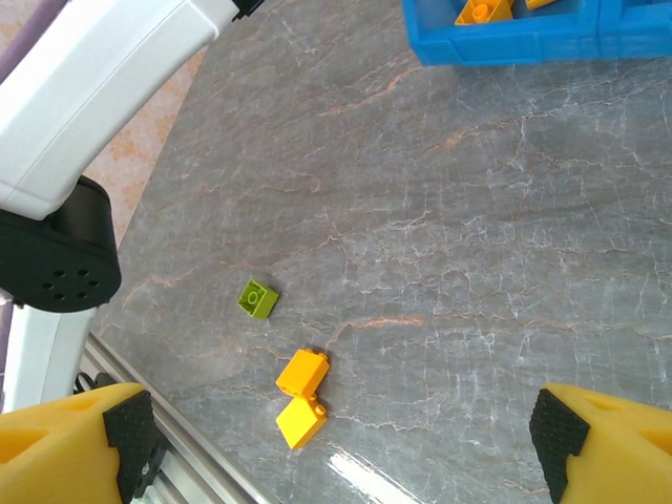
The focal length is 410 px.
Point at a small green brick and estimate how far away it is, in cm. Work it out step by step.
Location: (257, 299)
Edge pixels: (249, 315), (266, 285)
Size in pixels = sqrt((266 - 249)^2 + (315 - 285)^2) = 34 px
True size ≈ 3.6 cm
Distance = focal length * true size / size in pixels = 410 * 3.6 / 34 = 43.4 cm
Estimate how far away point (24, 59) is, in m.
0.199
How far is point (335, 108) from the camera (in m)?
0.484
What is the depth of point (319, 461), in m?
0.352
